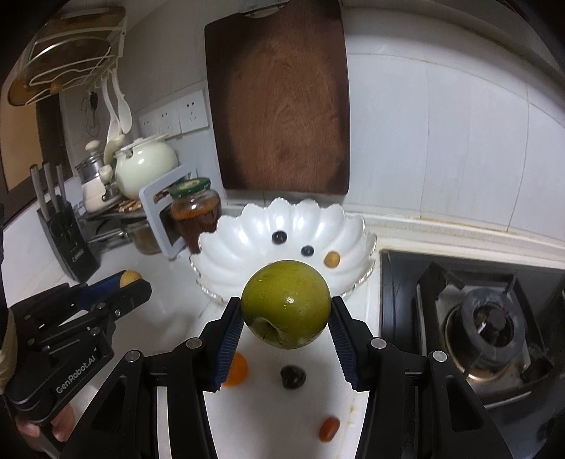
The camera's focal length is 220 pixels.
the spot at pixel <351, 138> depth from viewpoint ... 351 millimetres
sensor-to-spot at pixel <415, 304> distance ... 273 millimetres
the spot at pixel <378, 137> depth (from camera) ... 332 millimetres
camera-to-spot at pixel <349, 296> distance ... 310 millimetres
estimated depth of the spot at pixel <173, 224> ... 419 millimetres
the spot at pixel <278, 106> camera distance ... 329 millimetres
